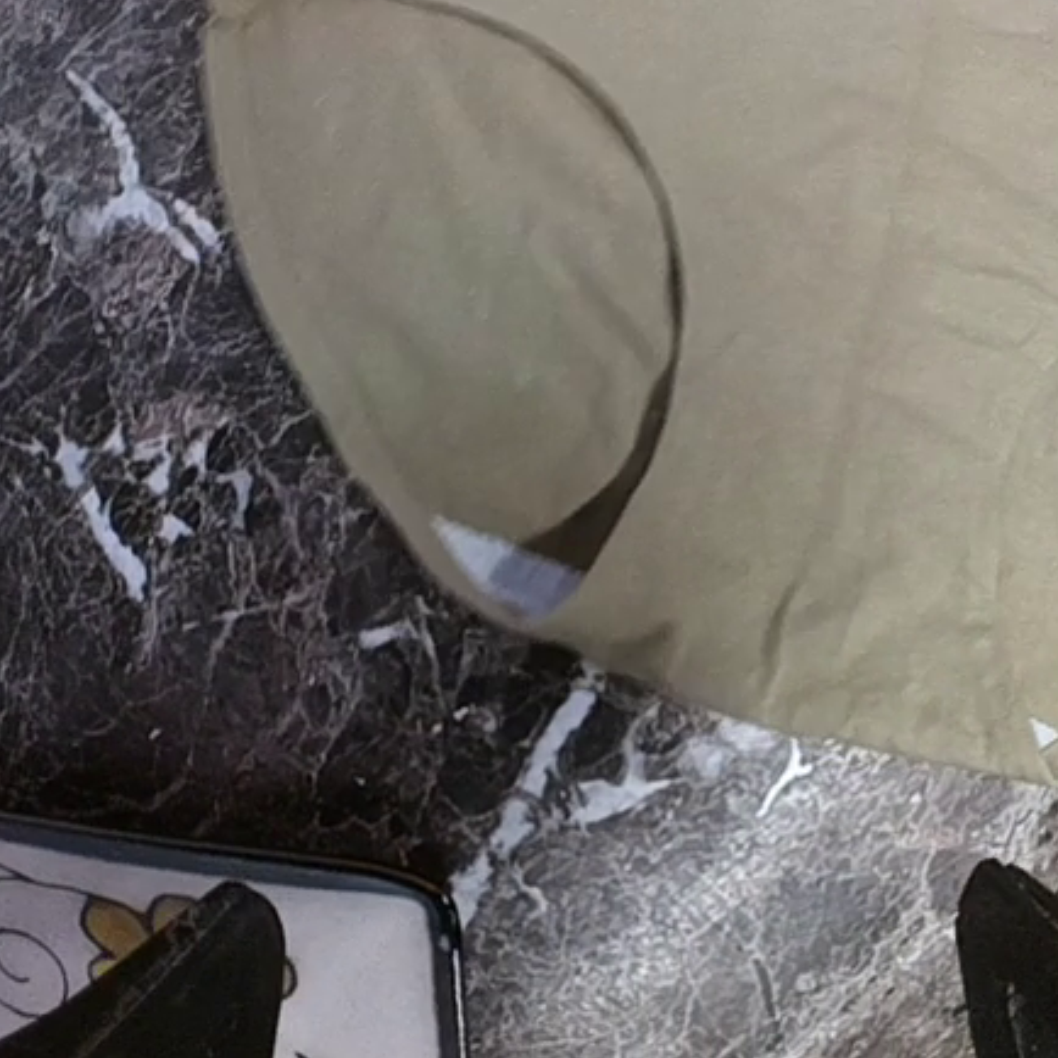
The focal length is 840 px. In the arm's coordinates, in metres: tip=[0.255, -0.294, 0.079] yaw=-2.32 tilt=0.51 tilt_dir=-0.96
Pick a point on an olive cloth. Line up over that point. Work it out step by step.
Olive cloth: pixel (822, 305)
Going straight down, the gripper lands at: (581, 791)
Offset right in the image ≈ 0.052 m
Offset up in the image ≈ 0.097 m
Image right, in the arm's axes = (cos(yaw), sin(yaw)) = (cos(-2.32), sin(-2.32)) = (-0.681, -0.732)
Image up, in the arm's axes = (-sin(yaw), cos(yaw)) = (0.732, -0.681)
Move = offset right × image right + offset up × image up = 0.052 × (-0.681, -0.732) + 0.097 × (0.732, -0.681) = (0.036, -0.104) m
Target = tip + move = (0.255, -0.294) + (0.036, -0.104) = (0.291, -0.398) m
Distance to move = √(0.036² + (-0.104)²) = 0.110 m
Lined up already (within 0.02 m)? 0.110 ≥ 0.02, so no
